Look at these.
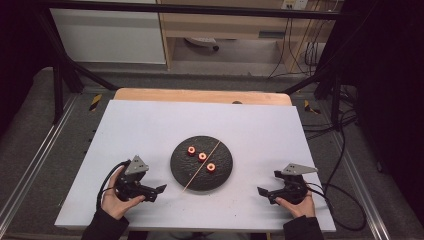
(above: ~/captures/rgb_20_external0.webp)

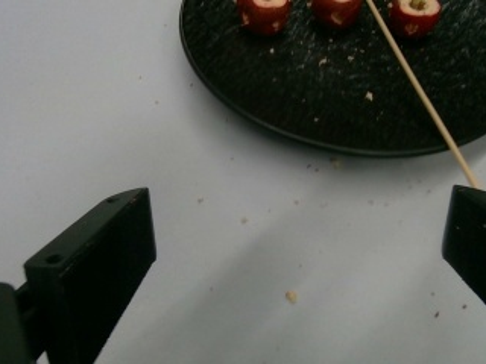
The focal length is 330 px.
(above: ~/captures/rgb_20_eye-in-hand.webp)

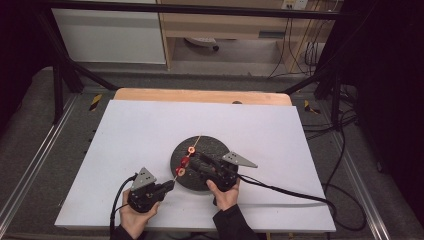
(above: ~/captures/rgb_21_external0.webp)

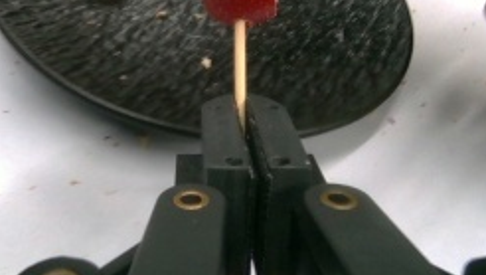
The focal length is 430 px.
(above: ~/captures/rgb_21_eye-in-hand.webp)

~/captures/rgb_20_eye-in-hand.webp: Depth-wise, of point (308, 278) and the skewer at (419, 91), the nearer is point (308, 278).
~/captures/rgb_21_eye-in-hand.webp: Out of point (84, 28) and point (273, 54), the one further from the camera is point (273, 54).
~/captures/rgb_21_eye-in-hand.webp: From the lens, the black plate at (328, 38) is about 21 cm away.
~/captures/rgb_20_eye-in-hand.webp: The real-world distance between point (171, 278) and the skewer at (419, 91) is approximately 16 cm.
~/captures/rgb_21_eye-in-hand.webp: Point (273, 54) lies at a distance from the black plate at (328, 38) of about 3 cm.
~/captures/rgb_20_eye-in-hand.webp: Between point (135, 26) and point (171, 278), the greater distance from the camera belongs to point (135, 26).
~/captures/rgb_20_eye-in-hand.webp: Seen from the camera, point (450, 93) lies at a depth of 17 cm.
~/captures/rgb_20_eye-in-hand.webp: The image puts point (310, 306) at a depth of 14 cm.
